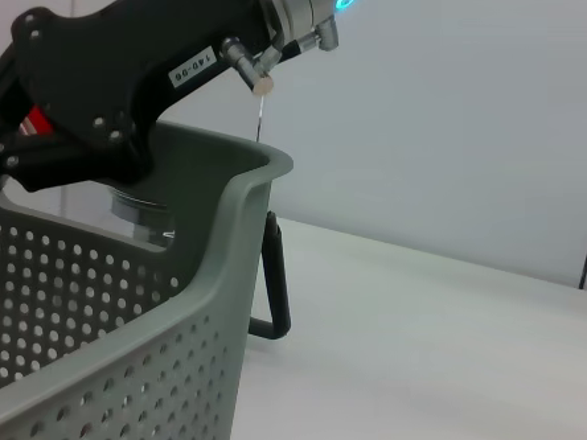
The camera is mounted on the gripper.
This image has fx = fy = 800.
Operator: what depth is pixel (582,176) at
Reply in plain English.
Robot: Its depth is about 33.3 in.
Operator: what depth is the pale wall near (507,50) at
Reply in plain English.
Robot: Its depth is about 33.5 in.
Operator: what depth is pixel (176,309) at
Reply in plain English.
Robot: Its depth is about 10.3 in.
Operator: what depth is pixel (21,151) at
Reply in plain English.
Robot: Its depth is about 12.9 in.
Operator: what depth is pixel (294,369) at
Reply in plain English.
Robot: Its depth is about 22.8 in.
